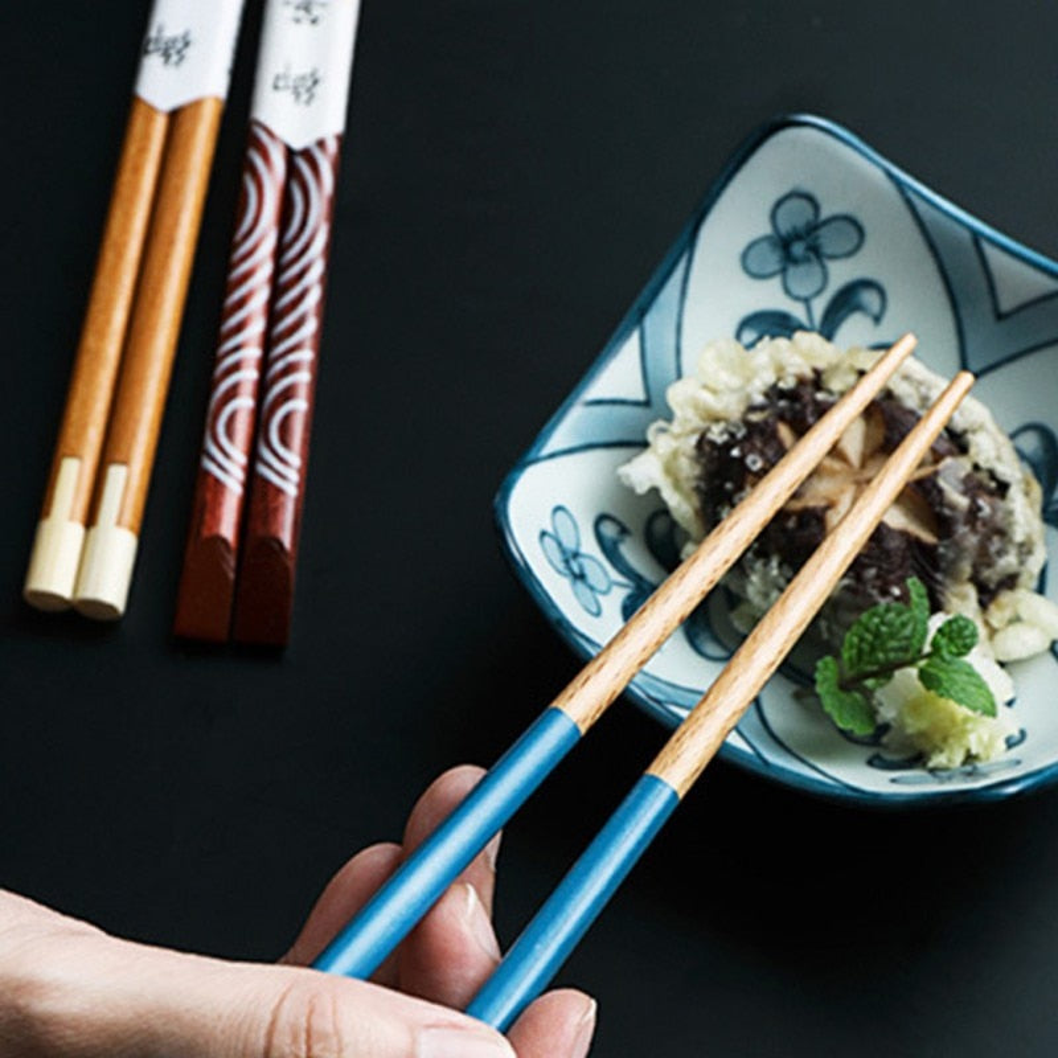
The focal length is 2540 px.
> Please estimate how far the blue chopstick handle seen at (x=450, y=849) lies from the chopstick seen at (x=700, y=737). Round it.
0.06 meters
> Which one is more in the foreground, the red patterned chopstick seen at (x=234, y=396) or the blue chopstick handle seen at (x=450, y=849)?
The blue chopstick handle
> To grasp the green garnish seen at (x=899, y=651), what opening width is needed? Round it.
0.03 meters
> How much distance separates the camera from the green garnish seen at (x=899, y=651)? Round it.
0.53 meters
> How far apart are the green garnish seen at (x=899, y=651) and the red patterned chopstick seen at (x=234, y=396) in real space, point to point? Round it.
0.18 meters
